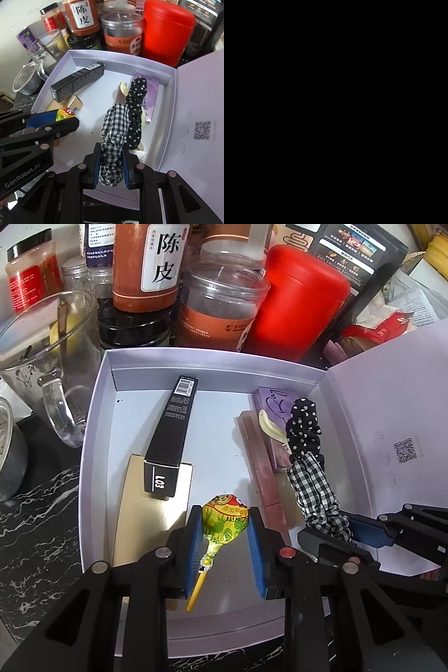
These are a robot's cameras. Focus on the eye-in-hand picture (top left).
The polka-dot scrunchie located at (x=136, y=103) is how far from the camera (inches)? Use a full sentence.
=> The polka-dot scrunchie located at (x=136, y=103) lies at roughly 5.2 inches from the camera.
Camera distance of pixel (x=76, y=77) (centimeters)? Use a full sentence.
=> Pixel (x=76, y=77) sits 15.9 centimeters from the camera.
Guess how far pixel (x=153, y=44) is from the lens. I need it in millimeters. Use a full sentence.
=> In this image, the depth of pixel (x=153, y=44) is roughly 168 millimeters.
